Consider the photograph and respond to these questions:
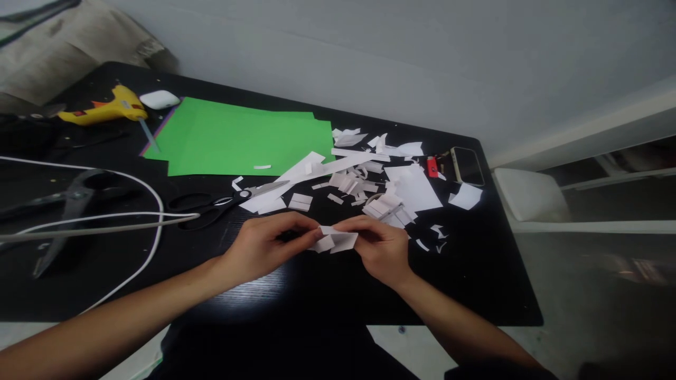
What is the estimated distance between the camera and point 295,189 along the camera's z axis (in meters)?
0.327

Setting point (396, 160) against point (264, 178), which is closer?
point (264, 178)

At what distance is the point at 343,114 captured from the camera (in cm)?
43.7

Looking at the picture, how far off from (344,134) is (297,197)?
210 millimetres

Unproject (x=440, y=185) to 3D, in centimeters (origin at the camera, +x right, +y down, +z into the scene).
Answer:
(27.2, -1.2, 41.5)

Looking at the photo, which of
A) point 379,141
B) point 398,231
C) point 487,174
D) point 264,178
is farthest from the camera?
point 487,174

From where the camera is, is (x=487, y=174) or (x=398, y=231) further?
(x=487, y=174)

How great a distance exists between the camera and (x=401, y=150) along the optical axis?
42.6cm

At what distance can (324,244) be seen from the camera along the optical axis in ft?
0.662

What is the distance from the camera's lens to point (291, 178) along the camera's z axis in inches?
13.09

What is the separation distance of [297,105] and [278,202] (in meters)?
0.336

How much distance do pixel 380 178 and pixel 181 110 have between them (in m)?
0.473

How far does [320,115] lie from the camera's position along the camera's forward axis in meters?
0.427

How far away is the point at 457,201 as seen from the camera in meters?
0.393

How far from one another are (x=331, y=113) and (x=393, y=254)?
436 millimetres

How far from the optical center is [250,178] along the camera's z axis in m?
0.323

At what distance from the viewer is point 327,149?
38.7 cm

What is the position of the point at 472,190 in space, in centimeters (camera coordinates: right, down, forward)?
(33.4, 0.6, 39.3)

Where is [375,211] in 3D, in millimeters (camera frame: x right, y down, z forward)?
(85, 56, 313)

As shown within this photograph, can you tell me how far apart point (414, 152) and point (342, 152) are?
0.192m

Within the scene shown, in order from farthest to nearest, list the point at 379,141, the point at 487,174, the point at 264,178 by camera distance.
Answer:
the point at 487,174 → the point at 379,141 → the point at 264,178

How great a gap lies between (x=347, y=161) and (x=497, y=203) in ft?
1.306
